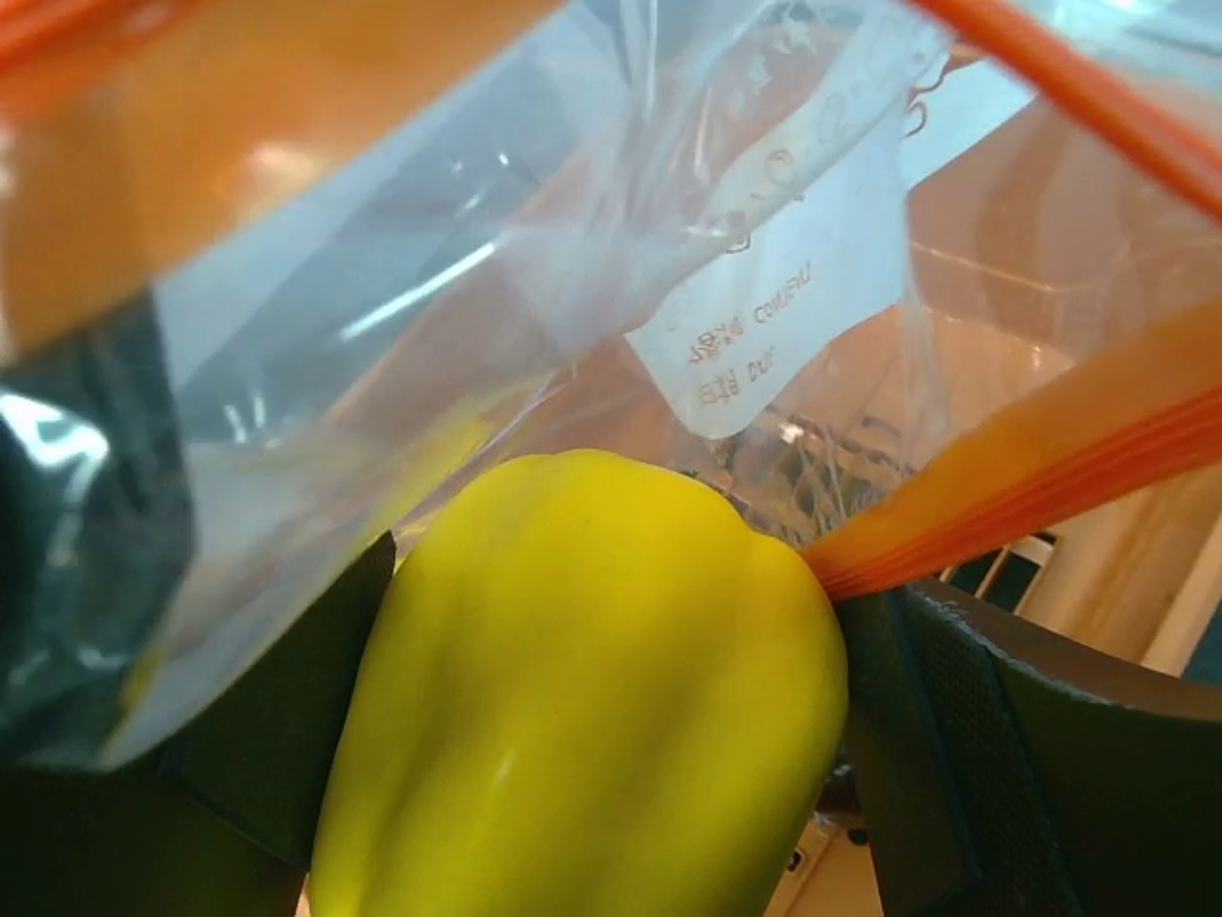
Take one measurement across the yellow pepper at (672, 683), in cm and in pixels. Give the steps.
True size ~ 7.4 cm
Edge pixels: (358, 683), (844, 683)
Size in the image = 844 - 358 = 486 px
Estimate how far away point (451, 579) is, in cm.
10.7
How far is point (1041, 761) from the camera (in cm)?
7.2
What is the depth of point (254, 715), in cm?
9.3
